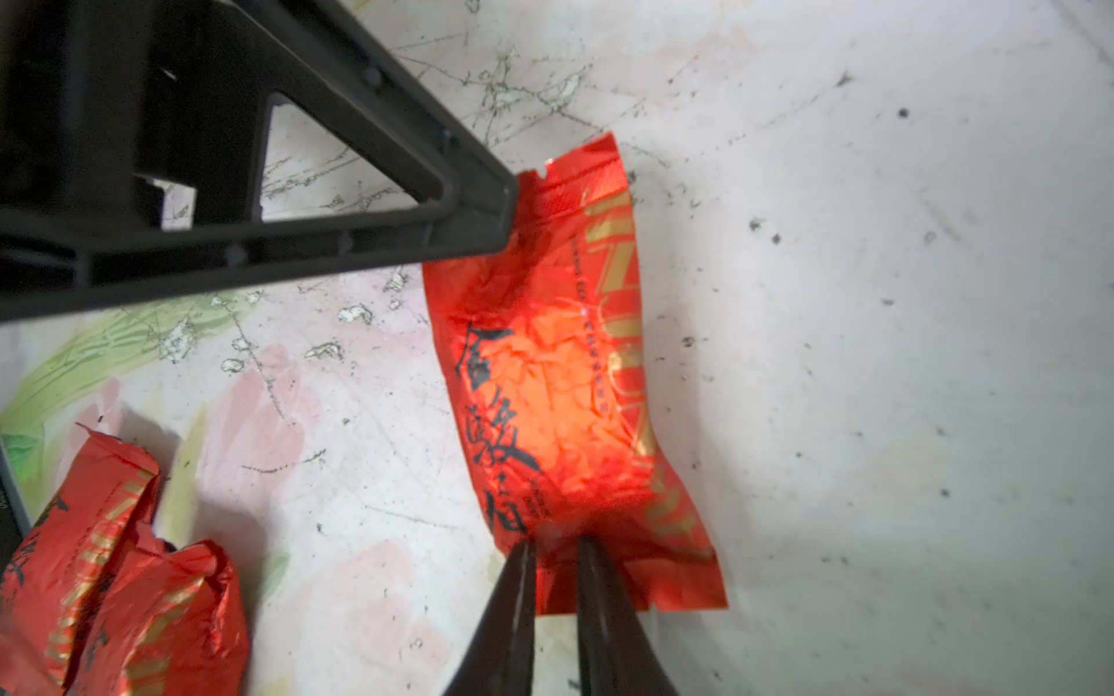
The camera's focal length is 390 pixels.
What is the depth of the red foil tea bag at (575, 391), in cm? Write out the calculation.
Actual size ≈ 4.4 cm
Endpoints: (456, 420), (644, 375)
Size in pixels = √((644 − 456)² + (420 − 375)²) = 193 px
Distance from the camera = focal length × actual size ÷ size in pixels = 390 × 4.4 ÷ 193 = 8.9 cm
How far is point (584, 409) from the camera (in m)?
0.080
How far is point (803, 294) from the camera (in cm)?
9.8
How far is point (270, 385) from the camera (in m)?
0.164
